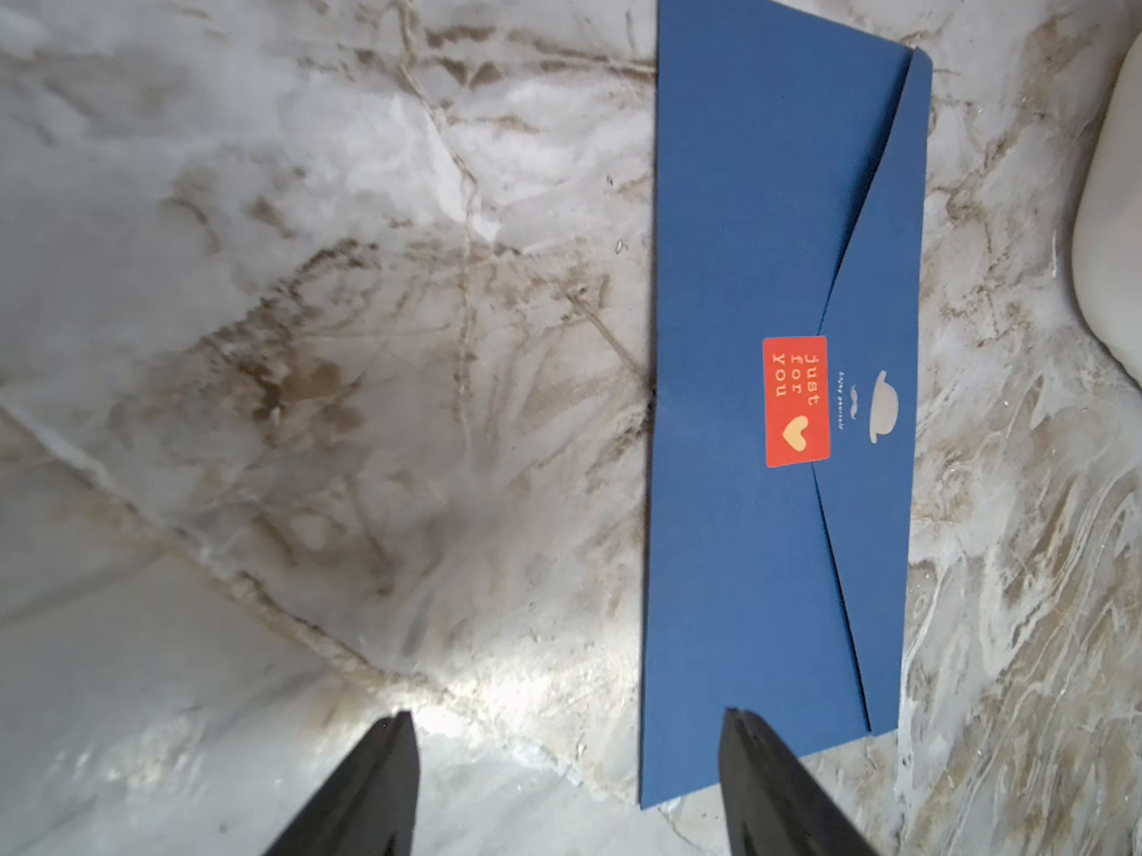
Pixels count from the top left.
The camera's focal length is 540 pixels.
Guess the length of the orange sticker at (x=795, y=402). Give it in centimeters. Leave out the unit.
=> 3.7
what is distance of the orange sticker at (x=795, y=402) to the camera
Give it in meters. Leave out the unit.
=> 0.170
